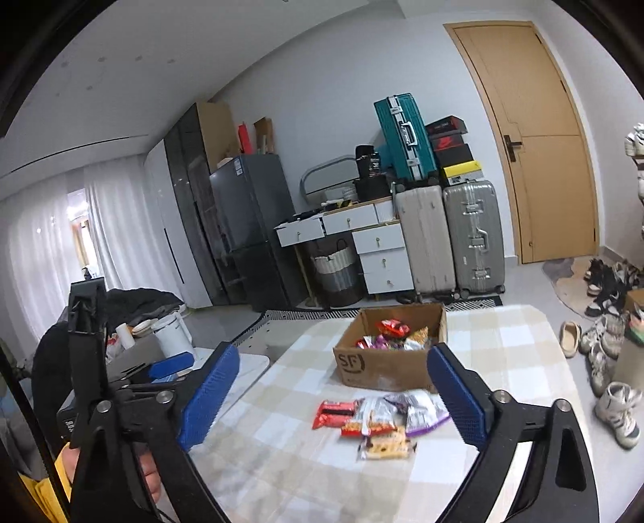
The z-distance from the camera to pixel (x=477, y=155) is 1.617m.
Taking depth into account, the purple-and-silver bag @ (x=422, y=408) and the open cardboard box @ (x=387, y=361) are 0.110m apart.
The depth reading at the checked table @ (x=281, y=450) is 0.356m.
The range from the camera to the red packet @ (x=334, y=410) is 0.401m.
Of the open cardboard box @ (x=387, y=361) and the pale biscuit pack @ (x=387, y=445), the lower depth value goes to the pale biscuit pack.
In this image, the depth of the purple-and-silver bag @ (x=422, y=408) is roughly 0.329m.
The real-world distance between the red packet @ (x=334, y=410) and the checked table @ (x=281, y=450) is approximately 0.124m.
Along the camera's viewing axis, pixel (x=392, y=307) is 0.549m out.
